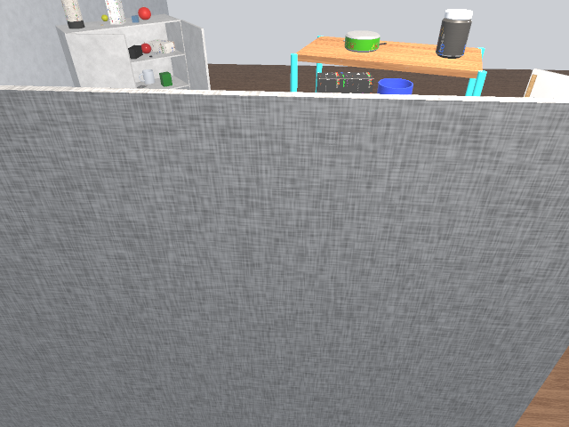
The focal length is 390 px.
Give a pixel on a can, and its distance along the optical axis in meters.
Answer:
[362, 41], 0.940 meters

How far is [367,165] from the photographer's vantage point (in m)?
0.62

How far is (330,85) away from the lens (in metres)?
1.02

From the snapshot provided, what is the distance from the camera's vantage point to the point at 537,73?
7.519 ft

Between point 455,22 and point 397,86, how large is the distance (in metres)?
0.22

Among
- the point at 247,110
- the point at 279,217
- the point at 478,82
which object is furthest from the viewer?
the point at 478,82

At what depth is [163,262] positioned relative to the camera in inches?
30.76

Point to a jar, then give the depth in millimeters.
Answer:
[453,33], 873 millimeters

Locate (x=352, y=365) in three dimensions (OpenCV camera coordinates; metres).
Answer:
(0.160, 0.356, 0.924)

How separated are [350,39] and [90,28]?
199.9cm

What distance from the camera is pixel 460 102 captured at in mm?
549

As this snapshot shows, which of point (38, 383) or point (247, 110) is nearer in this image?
point (247, 110)

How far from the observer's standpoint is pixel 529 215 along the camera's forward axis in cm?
64.6

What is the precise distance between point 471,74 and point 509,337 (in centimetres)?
55.9

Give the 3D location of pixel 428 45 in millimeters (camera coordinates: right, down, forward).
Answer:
(372, -431, 1011)

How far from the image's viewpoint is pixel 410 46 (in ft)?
3.30

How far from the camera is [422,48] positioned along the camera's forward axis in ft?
3.24

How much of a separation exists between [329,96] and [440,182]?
227mm

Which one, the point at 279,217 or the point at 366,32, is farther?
the point at 366,32
